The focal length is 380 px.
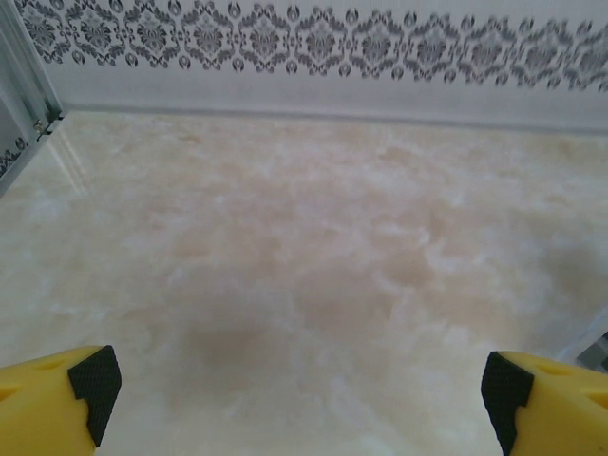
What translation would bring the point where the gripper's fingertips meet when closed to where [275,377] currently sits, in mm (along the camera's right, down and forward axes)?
(-15, 57, 139)

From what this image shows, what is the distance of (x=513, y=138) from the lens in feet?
1.364

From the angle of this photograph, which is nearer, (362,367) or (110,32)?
(362,367)

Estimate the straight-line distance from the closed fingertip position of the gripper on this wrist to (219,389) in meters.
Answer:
0.155

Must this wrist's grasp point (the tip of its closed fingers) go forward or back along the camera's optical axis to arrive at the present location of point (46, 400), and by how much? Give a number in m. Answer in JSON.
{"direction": "back", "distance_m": 0.025}

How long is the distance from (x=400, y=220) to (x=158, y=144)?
0.254 m

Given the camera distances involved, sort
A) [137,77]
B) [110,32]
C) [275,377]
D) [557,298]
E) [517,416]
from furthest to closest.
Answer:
[137,77], [110,32], [557,298], [275,377], [517,416]

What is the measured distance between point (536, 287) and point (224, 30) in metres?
0.376

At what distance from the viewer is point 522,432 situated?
0.079 meters

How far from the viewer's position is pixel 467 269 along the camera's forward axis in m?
0.294

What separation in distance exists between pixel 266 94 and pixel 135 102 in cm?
15.9

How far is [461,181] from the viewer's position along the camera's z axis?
0.364 meters

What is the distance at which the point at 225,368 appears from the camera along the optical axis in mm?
236

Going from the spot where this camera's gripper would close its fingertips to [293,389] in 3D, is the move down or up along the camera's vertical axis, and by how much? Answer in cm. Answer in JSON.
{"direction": "down", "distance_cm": 6.3}

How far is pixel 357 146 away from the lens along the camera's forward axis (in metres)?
0.395

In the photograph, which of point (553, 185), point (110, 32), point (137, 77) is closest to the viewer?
point (553, 185)

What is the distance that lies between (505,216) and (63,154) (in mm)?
429

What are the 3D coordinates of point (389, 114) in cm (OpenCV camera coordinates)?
(11.2, -14.1, 45.2)

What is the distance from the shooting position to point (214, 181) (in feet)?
1.149

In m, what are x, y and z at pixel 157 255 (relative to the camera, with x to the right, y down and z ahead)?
(-0.110, 0.019, 0.292)

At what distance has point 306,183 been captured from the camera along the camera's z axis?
35.4 cm

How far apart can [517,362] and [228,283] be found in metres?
0.220

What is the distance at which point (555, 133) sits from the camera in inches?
16.80

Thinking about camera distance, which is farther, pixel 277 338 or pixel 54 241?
pixel 54 241

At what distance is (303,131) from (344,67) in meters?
0.086

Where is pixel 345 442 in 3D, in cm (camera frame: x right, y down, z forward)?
(2.7, 12.0, 21.0)

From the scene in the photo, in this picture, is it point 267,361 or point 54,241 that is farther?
point 54,241
